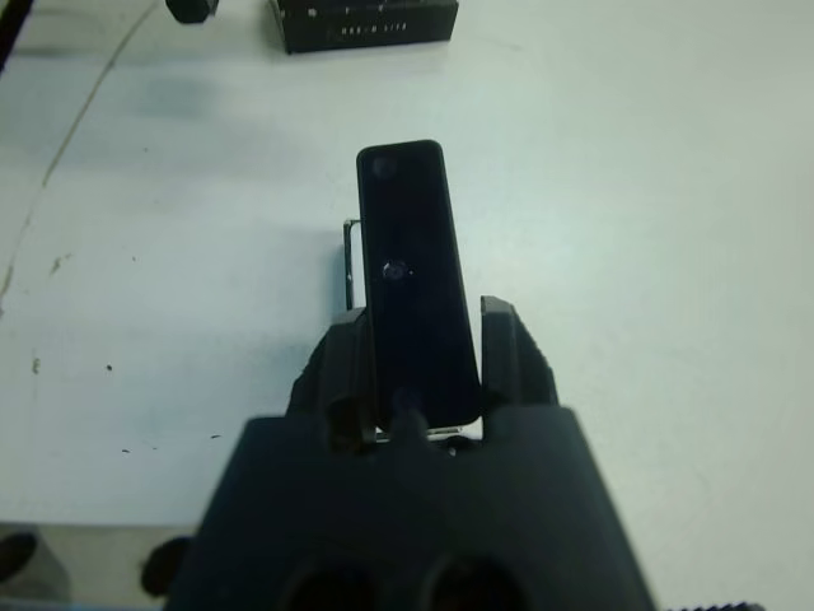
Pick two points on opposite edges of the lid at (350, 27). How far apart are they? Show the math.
Physical size ≈ 11.8 cm
Opposite edges: (280, 27), (453, 27)
Size in pixels = 453 - 280 = 173 px
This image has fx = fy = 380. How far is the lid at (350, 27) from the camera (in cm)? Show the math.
Distance = focal length * physical size / size in pixels = 380 * 11.8 / 173 = 25.9 cm
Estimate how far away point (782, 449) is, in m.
0.228
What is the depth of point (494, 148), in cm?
25.4
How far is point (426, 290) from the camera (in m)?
0.104
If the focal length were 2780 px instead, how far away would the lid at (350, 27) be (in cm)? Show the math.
Distance = focal length * physical size / size in pixels = 2780 * 11.8 / 173 = 189.6 cm
